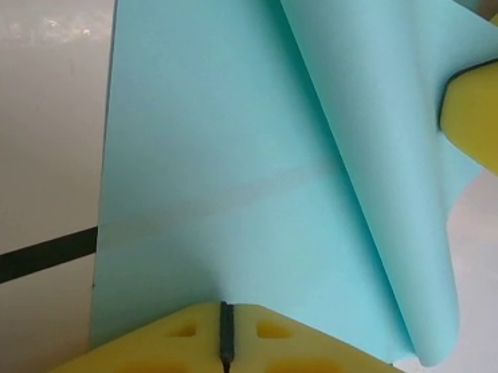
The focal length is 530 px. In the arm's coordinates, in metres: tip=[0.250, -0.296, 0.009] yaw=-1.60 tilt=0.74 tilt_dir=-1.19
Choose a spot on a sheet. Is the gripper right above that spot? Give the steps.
Sheet: pixel (235, 149)
Where the gripper would land: (217, 324)
Error right in the image: about 0.003 m
Error up in the image: about 0.031 m
Image right, in the arm's axes = (cos(yaw), sin(yaw)) = (cos(-1.60), sin(-1.60)) = (-0.029, -1.000)
Image up, in the arm's axes = (-sin(yaw), cos(yaw)) = (1.000, -0.029)
Move = error right * image right + error up * image up = 0.003 * (-0.029, -1.000) + 0.031 * (1.000, -0.029) = (0.031, -0.004) m
New position = tip + move = (0.250, -0.296) + (0.031, -0.004) = (0.281, -0.300) m
Distance to move = sqrt(0.031^2 + (-0.004)^2) = 0.031 m
Lined up (within 0.02 m)? 0.031 >= 0.02, so no
